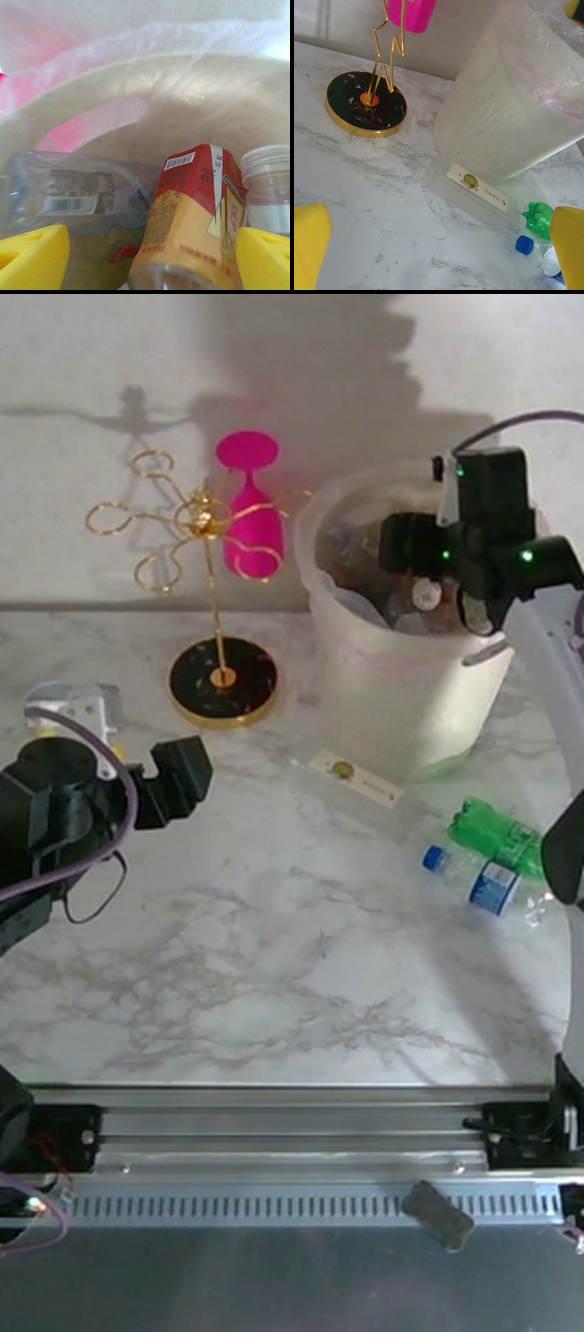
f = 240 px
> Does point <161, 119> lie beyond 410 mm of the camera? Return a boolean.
False
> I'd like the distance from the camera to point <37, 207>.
Estimated at 132 mm.
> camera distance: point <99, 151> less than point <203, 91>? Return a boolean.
False
